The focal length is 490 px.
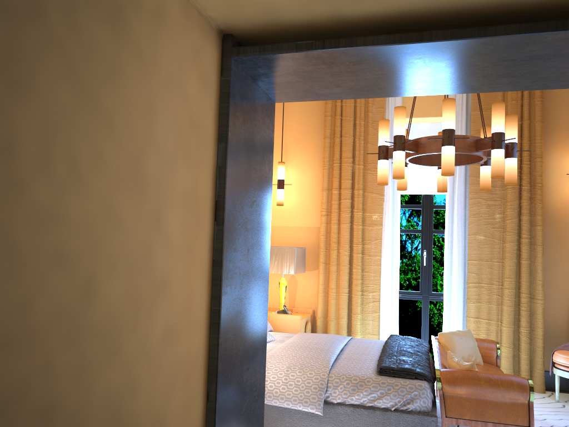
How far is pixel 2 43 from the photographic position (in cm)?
89

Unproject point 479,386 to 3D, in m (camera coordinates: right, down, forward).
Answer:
(1.30, 1.08, 3.29)

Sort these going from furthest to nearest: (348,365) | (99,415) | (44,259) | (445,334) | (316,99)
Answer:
(445,334), (348,365), (316,99), (99,415), (44,259)

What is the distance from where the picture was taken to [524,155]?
17.3 feet

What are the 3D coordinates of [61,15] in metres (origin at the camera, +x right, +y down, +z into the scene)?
(-0.47, -0.44, 1.04)

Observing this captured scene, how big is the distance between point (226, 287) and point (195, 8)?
980mm

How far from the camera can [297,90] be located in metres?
2.20

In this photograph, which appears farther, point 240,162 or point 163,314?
point 240,162

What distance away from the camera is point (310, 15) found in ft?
5.52

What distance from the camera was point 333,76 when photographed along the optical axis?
6.59 feet

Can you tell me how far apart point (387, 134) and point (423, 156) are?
0.41m

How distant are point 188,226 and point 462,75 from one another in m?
1.22

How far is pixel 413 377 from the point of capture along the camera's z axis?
3401 millimetres

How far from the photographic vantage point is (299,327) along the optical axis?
5.33 metres

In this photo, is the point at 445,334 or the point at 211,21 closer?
the point at 211,21

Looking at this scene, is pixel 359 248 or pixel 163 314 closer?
pixel 163 314

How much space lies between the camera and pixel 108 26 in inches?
46.8

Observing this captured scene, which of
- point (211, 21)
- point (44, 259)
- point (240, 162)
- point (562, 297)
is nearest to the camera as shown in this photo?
point (44, 259)

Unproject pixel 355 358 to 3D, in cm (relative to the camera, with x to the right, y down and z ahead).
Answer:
(57, 107, 390)

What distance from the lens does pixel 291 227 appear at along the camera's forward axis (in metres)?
6.14

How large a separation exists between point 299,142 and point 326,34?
14.3ft

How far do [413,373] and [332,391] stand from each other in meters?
0.58

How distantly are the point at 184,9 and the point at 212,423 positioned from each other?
142 centimetres
